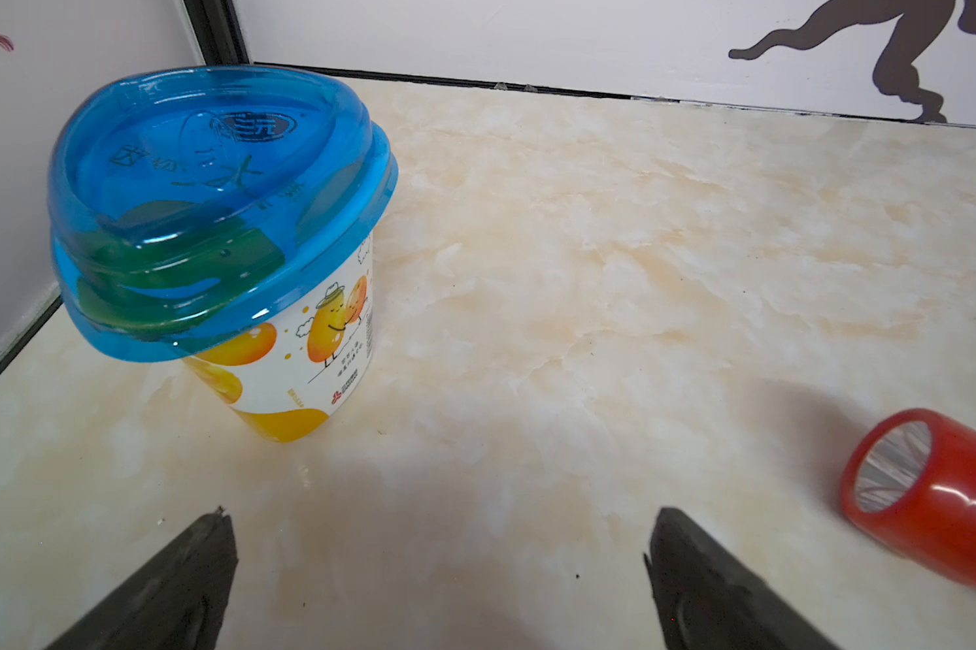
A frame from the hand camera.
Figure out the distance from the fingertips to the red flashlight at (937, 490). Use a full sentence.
Distance from the claw tips to the red flashlight at (937, 490) is estimated at 16.0 centimetres.
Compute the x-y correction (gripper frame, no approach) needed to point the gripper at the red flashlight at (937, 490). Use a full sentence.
To center the red flashlight at (937, 490) on the tool axis, the gripper moves 15.5 centimetres to the right and 2.4 centimetres down.
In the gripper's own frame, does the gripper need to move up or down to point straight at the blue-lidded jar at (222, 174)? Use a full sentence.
To aim directly at the blue-lidded jar at (222, 174), the end effector must shift, in its own frame, up.
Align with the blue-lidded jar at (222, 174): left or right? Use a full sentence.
To reach the blue-lidded jar at (222, 174), the hand has to go left.
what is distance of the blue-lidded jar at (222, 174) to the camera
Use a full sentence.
Looking through the camera, the blue-lidded jar at (222, 174) is about 11.6 centimetres away.
